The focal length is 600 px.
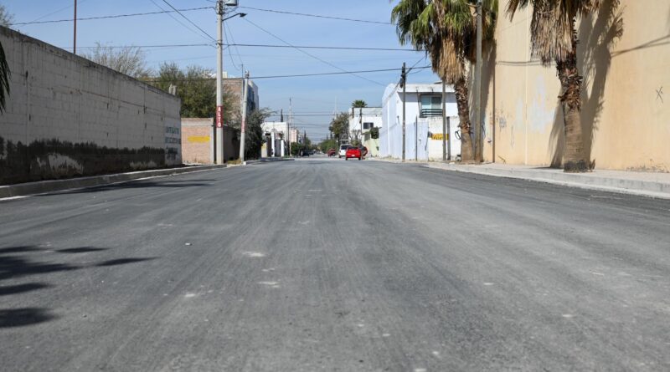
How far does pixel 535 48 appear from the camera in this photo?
62.6 ft

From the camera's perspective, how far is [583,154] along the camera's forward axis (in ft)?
61.3

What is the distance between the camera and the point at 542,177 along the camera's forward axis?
19141mm

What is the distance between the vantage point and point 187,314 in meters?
3.95

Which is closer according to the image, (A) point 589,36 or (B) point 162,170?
(A) point 589,36

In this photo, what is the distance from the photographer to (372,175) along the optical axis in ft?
73.5

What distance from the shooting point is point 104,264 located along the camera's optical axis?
554 cm

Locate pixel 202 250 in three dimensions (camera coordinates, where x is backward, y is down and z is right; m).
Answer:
(-6.24, 0.68, -1.39)

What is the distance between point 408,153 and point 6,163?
4614 cm

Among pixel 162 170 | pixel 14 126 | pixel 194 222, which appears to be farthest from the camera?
pixel 162 170

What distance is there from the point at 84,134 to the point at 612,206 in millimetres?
15442

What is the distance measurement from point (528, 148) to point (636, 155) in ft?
29.9

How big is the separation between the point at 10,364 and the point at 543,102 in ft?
80.6

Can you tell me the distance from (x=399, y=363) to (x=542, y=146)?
23987mm

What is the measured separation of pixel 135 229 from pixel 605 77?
16845 millimetres

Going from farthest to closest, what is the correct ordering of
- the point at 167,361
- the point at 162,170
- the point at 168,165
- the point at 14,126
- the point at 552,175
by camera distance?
the point at 168,165, the point at 162,170, the point at 552,175, the point at 14,126, the point at 167,361

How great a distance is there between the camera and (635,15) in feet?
58.0

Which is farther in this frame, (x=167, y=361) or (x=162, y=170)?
(x=162, y=170)

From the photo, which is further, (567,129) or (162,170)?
(162,170)

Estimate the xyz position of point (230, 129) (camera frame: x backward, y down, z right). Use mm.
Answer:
(-52344, -4935, -9170)

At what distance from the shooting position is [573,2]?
58.4 feet

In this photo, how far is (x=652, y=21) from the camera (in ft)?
55.5

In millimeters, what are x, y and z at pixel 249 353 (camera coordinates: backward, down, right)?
(-3268, 920, -471)
